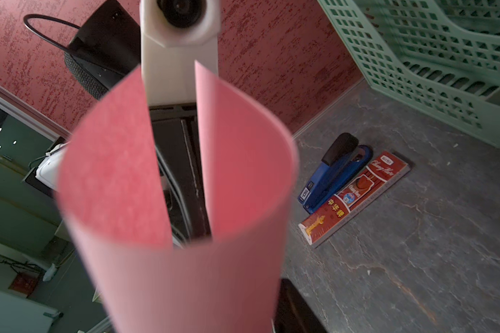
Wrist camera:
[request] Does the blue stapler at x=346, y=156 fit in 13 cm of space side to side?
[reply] yep
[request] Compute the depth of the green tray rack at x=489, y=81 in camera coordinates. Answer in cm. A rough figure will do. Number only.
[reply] 36
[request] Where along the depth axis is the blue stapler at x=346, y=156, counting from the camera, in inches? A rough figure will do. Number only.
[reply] 17
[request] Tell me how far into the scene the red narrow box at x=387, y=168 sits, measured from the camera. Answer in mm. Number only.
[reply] 394
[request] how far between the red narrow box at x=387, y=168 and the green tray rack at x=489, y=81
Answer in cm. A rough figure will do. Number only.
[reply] 18
